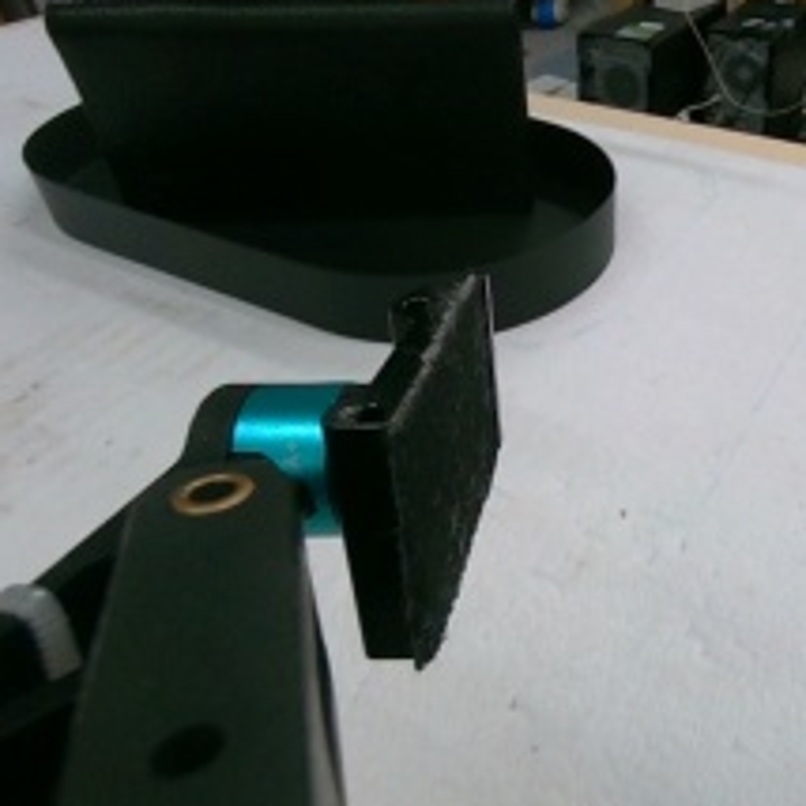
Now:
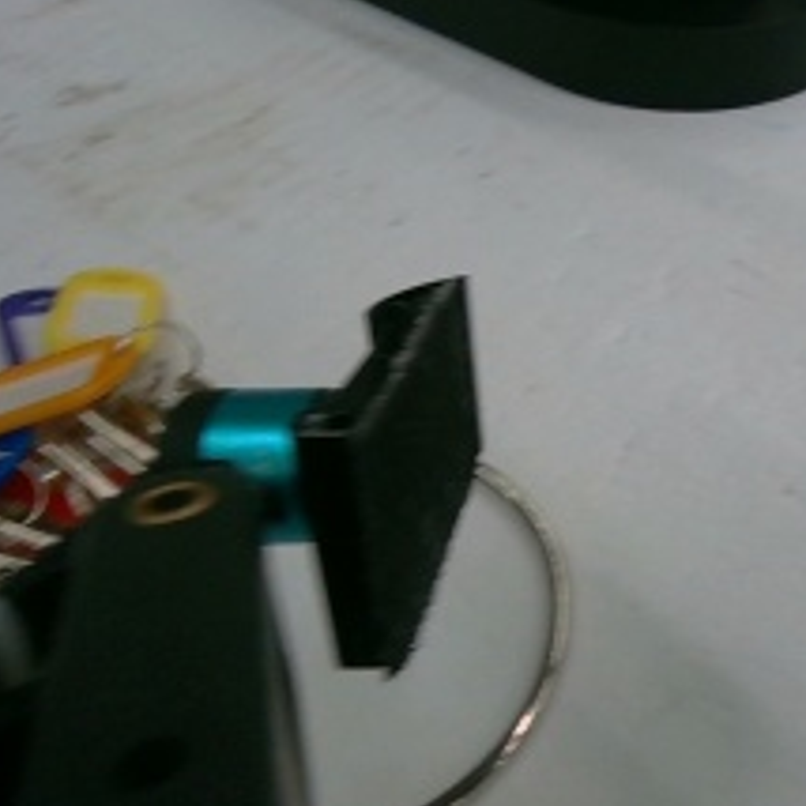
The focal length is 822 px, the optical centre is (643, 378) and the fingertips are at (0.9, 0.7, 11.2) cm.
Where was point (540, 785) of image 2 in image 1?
out of view
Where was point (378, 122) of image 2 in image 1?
[152, 386]
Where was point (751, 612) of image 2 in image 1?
out of view
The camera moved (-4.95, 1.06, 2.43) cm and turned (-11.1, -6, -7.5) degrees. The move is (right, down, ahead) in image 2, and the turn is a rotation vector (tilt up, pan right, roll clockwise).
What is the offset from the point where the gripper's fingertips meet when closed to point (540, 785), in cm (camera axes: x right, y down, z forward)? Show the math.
Same point in image 1: out of view, so can't triangulate
Depth by eye ≈ 14.1 cm
Right of the camera = (x − centre x) × depth / focal length = (540 − 643) × 14.1 / 822 = -1.8 cm
Down from the camera = (y − centre y) × depth / focal length = (785 − 378) × 14.1 / 822 = 7.0 cm
From the fingertips = (right, down, depth) − fingertips = (-1.8, 7.0, 14.1) − (0.9, 0.7, 11.2) = (-2.7, 6.3, 2.9) cm
Is that point where the fingertips would close? no
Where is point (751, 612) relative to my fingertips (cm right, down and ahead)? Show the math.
Same point in image 1: out of view, so can't triangulate
Depth by eye ≈ 16.3 cm
Right of the camera = (x − centre x) × depth / focal length = (751 − 643) × 16.3 / 822 = 2.1 cm
Down from the camera = (y − centre y) × depth / focal length = (612 − 378) × 16.3 / 822 = 4.6 cm
From the fingertips = (right, down, depth) − fingertips = (2.1, 4.6, 16.3) − (0.9, 0.7, 11.2) = (1.2, 3.9, 5.1) cm
Is that point where the fingertips would close? no
